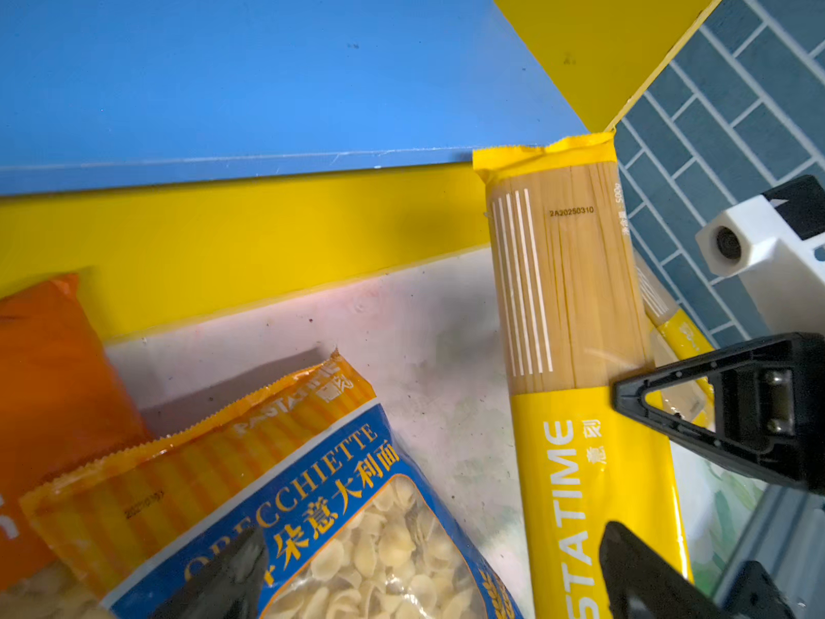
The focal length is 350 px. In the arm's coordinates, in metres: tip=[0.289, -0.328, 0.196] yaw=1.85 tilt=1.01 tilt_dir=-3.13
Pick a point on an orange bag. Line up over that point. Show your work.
Orange bag: pixel (43, 411)
Spot straight below the gripper: (342, 539)
Gap right in the picture ≈ -0.154 m
Gap up in the picture ≈ 0.055 m
Picture right, in the arm's axes = (cos(yaw), sin(yaw)) = (cos(1.85), sin(1.85)) = (-0.276, 0.961)
Picture up, in the arm's axes = (-sin(yaw), cos(yaw)) = (-0.961, -0.276)
Move = gap right × picture right + gap up × picture up = -0.154 × (-0.276, 0.961) + 0.055 × (-0.961, -0.276) = (-0.010, -0.163) m
Goal = tip + move = (0.289, -0.328) + (-0.010, -0.163) = (0.279, -0.491) m
Length of the move = √((-0.010)² + (-0.163)²) = 0.163 m
Lined up before the move (within 0.02 m)? 0.163 ≥ 0.02, so no
